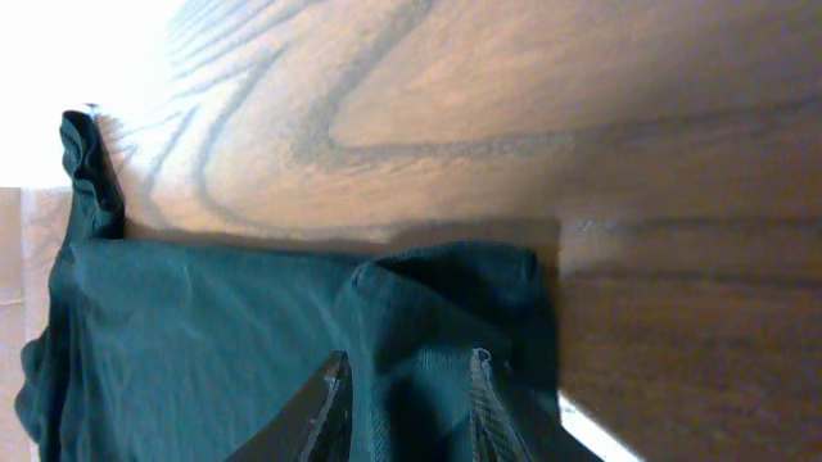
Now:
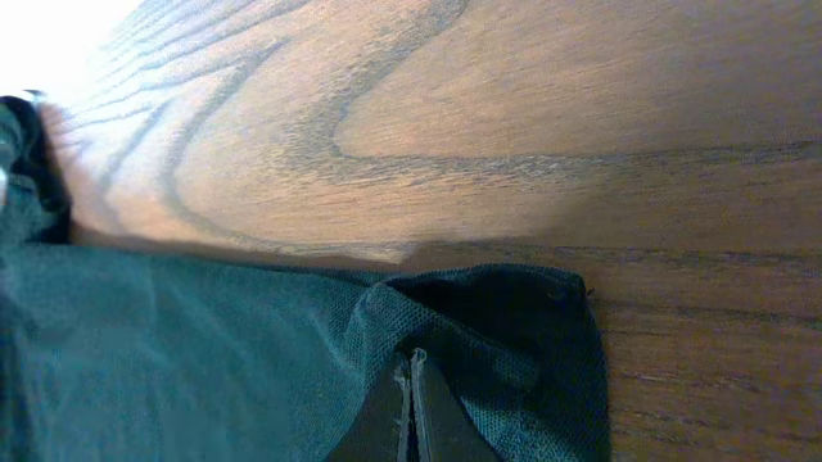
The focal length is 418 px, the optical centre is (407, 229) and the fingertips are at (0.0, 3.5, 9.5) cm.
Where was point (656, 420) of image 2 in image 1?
[597, 375]
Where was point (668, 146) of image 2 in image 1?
[599, 123]
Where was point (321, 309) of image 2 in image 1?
[322, 287]
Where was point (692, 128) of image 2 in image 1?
[620, 105]
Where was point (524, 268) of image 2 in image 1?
[485, 244]
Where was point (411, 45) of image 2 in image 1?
[388, 43]
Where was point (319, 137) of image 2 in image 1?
[317, 132]
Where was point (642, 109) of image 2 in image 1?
[578, 89]
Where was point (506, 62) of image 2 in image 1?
[465, 54]
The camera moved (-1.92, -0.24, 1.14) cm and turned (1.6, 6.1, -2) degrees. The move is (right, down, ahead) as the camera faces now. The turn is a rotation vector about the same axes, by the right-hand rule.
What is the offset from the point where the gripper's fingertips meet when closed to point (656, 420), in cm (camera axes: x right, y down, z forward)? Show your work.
Match in image 1: (597, 375)
Lens distortion: small
With the camera's turn undone = (597, 375) rotated by (-1.6, -6.1, 2) degrees = (542, 388)
Parallax in x = 542 - 656 = -114 px
Pixels from centre = 542 - 407 = 135 px
Depth = (focal length * move right - pixels from centre * move ahead) / parallax = (418 * (-1.92) - 135 * 1.14) / (-114) = (-802.56 - 153.9) / (-114) = -956.46 / (-114) = 8.4 cm
Right of the camera = (x - centre x) * depth / focal length = (656 - 407) * 8.4 / 418 = 5.0 cm
Down from the camera = (y - centre y) * depth / focal length = (420 - 229) * 8.4 / 418 = 3.8 cm
From the fingertips = (right, down, depth) - fingertips = (5.0, 3.8, 8.4) - (0.0, 3.5, 9.5) = (5.0, 0.3, -1.1) cm
Between the fingers? no
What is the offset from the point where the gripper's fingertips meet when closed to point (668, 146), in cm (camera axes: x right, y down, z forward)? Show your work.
Match in image 1: (599, 123)
Lens distortion: small
With the camera's turn undone = (599, 123) rotated by (-1.6, -6.1, 2) degrees = (550, 145)
Parallax in x = 550 - 668 = -118 px
Pixels from centre = 550 - 407 = 143 px
Depth = (focal length * move right - pixels from centre * move ahead) / parallax = (418 * (-1.92) - 143 * 1.14) / (-118) = (-802.56 - 163.02) / (-118) = -965.58 / (-118) = 8.2 cm
Right of the camera = (x - centre x) * depth / focal length = (668 - 407) * 8.2 / 418 = 5.1 cm
Down from the camera = (y - centre y) * depth / focal length = (146 - 229) * 8.2 / 418 = -1.6 cm
From the fingertips = (right, down, depth) - fingertips = (5.1, -1.6, 8.2) - (0.0, 3.5, 9.5) = (5.1, -5.1, -1.3) cm
Between the fingers? no
